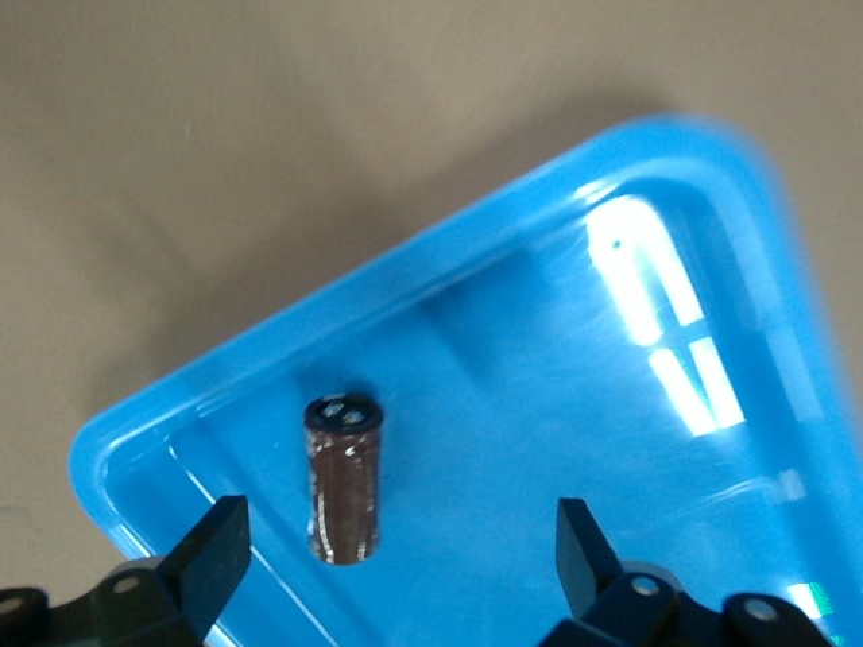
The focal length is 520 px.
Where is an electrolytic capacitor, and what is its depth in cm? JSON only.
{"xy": [343, 421], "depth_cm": 18.7}
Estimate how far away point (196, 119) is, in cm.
17.3
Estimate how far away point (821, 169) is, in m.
0.163
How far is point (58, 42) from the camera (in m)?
0.167
